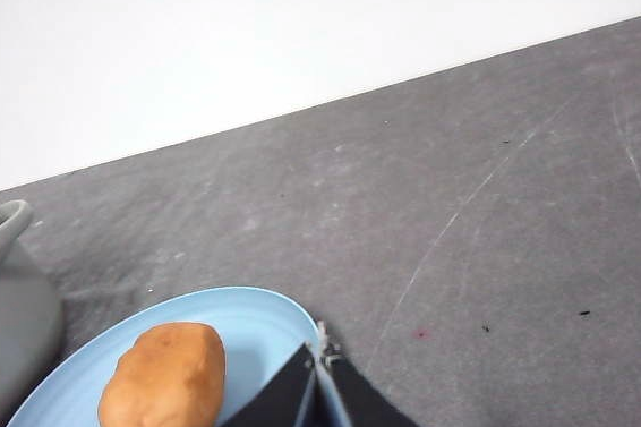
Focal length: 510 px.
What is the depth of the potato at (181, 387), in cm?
25.9
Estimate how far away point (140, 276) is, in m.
0.476
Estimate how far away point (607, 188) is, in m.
0.372
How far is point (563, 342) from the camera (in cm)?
27.3
